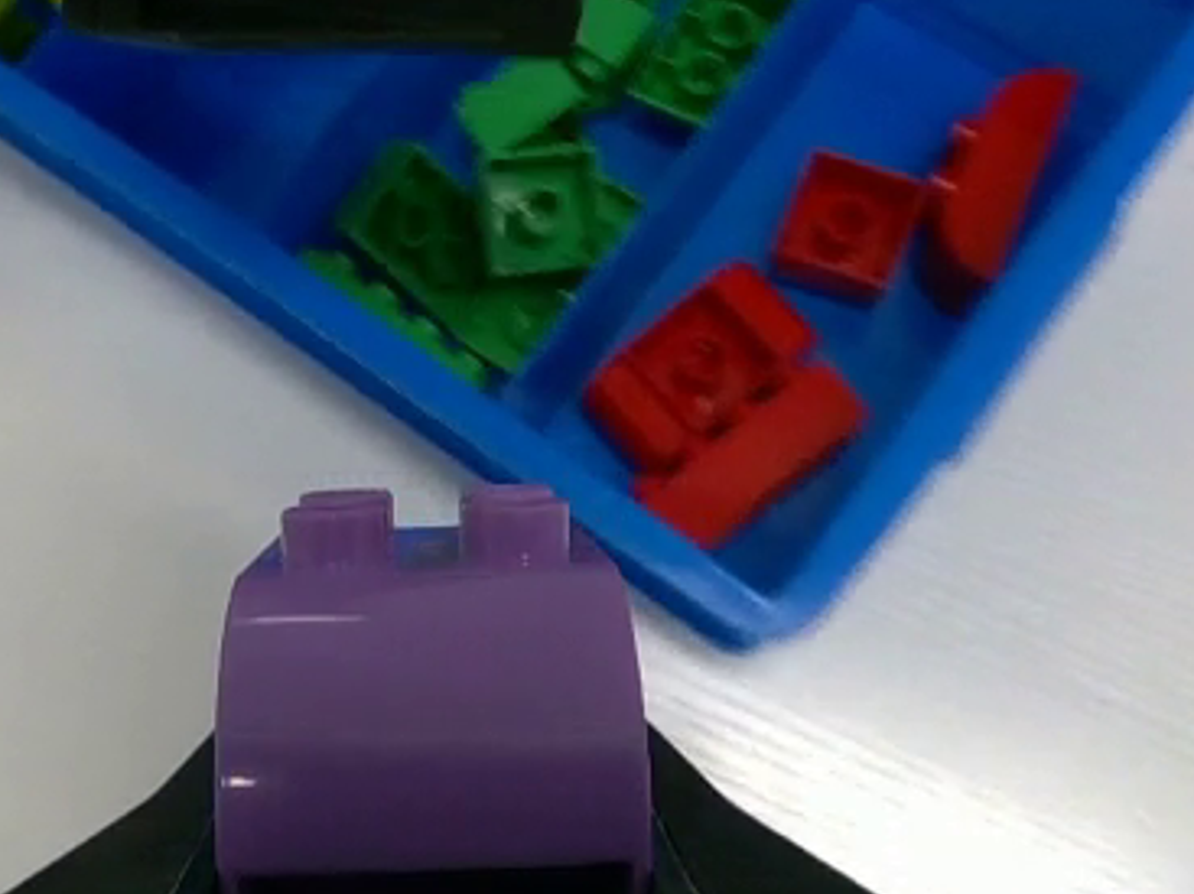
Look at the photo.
**Suppose the purple lego brick near x=427, y=703 and the red lego brick near x=847, y=229 swapped positions. From the camera's view, which side of the red lego brick near x=847, y=229 would the purple lego brick near x=427, y=703 sit on, left or right?
A. right
B. left**
A

**If the image is covered over from the bottom upward, is the red lego brick near x=847, y=229 hidden before the purple lego brick near x=427, y=703?
A. yes
B. no**
B

**Which word wrongly describes where the red lego brick near x=847, y=229 is relative to the purple lego brick near x=427, y=703, right or left?
A. right
B. left**
B

**Which is nearer to bumping into the top border of the picture: the purple lego brick near x=427, y=703 or the red lego brick near x=847, y=229?
A. the red lego brick
B. the purple lego brick**
A

